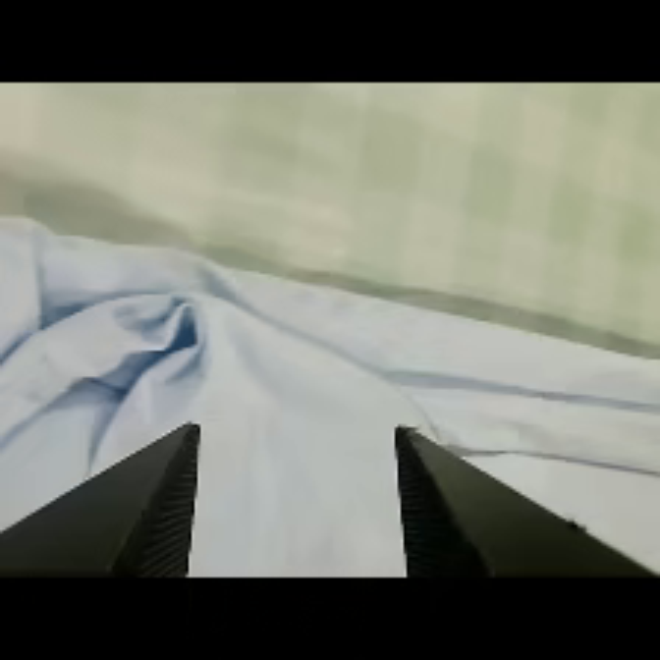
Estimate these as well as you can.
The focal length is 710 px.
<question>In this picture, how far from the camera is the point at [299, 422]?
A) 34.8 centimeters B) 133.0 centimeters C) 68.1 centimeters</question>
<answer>A)</answer>
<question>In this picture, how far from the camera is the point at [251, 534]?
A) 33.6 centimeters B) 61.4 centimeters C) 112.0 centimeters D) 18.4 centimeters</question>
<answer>A)</answer>
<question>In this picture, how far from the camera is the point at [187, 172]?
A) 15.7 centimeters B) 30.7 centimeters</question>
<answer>B)</answer>
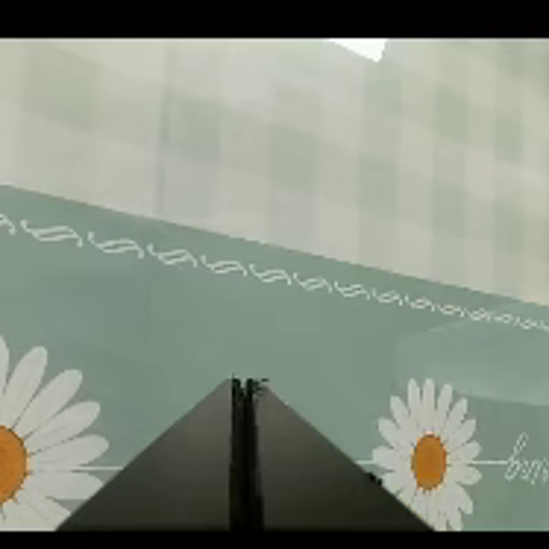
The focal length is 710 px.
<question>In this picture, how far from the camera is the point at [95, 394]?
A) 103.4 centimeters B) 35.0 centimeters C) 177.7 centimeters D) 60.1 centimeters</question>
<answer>B)</answer>
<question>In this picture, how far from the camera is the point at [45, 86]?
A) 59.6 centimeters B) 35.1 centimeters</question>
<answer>B)</answer>
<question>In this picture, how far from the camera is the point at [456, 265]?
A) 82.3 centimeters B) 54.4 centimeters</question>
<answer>B)</answer>
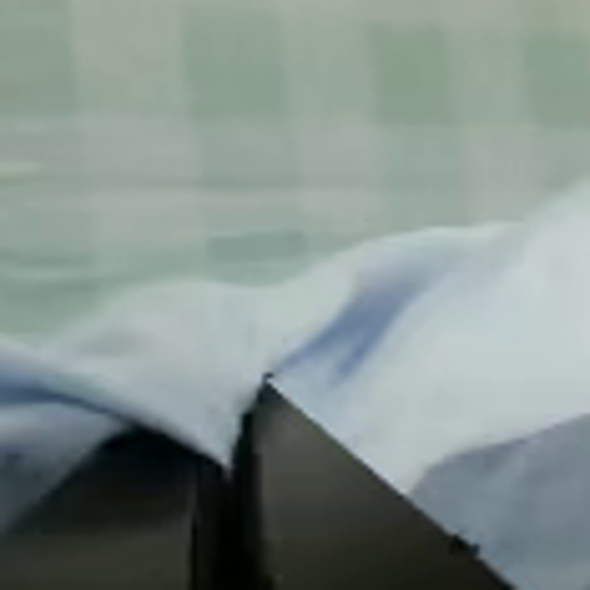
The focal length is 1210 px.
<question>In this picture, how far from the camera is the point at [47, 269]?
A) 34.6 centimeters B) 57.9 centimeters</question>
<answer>A)</answer>
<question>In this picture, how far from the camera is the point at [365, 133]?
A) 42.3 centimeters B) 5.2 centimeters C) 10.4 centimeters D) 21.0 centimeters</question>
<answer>A)</answer>
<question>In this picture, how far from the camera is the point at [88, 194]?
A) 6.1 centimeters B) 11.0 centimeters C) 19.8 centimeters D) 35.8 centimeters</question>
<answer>D)</answer>
